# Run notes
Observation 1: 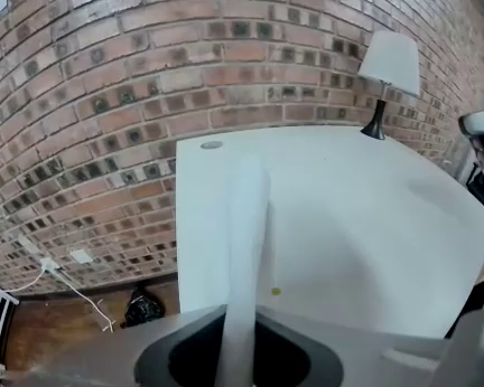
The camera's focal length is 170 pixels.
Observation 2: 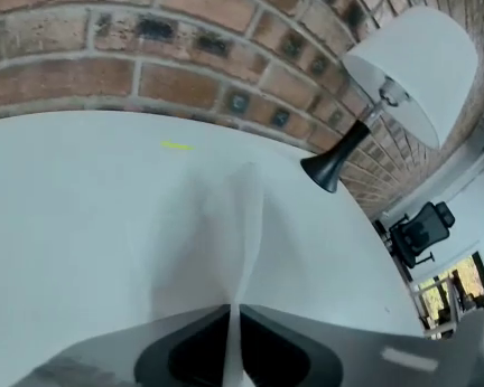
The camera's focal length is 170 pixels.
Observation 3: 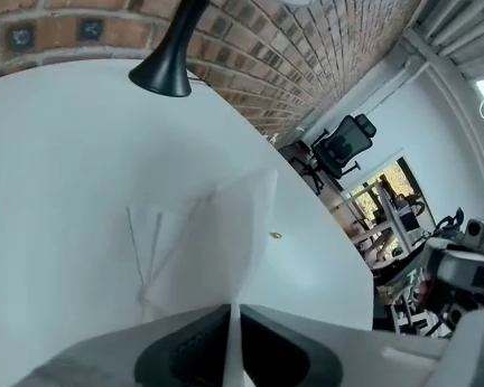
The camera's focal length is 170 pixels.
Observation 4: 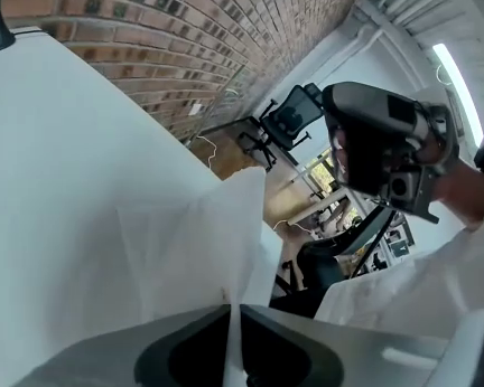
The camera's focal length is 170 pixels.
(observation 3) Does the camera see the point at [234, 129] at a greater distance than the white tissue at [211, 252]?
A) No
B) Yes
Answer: B) Yes
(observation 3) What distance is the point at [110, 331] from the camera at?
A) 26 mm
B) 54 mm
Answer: B) 54 mm
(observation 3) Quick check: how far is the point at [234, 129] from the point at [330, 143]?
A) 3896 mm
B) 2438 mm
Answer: B) 2438 mm
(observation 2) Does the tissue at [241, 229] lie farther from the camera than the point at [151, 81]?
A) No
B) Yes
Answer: A) No
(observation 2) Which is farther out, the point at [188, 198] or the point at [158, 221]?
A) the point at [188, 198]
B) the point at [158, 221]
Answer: A) the point at [188, 198]
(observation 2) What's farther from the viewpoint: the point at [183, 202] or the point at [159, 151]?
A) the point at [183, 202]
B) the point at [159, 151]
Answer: B) the point at [159, 151]
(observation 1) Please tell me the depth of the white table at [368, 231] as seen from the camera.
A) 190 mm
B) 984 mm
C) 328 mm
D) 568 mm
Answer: A) 190 mm
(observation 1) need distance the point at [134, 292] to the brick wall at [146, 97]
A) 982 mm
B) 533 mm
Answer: A) 982 mm
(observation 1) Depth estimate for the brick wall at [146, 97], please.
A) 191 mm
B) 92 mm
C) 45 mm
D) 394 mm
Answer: D) 394 mm
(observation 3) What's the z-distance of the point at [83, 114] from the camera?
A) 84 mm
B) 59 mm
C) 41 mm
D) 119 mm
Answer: D) 119 mm
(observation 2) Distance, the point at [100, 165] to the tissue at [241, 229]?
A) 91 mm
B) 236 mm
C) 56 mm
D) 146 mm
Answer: D) 146 mm
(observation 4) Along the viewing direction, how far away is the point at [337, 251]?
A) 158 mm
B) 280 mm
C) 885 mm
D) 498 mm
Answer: C) 885 mm
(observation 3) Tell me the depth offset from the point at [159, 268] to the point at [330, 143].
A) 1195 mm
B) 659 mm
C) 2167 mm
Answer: C) 2167 mm
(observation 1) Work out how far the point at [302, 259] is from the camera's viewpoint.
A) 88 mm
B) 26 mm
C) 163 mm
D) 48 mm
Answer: C) 163 mm
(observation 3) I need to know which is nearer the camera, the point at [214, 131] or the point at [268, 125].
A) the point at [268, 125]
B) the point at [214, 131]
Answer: B) the point at [214, 131]
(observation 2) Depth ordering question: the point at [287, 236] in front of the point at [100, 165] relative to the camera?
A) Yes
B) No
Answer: B) No
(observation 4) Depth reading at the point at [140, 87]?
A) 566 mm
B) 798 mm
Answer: A) 566 mm
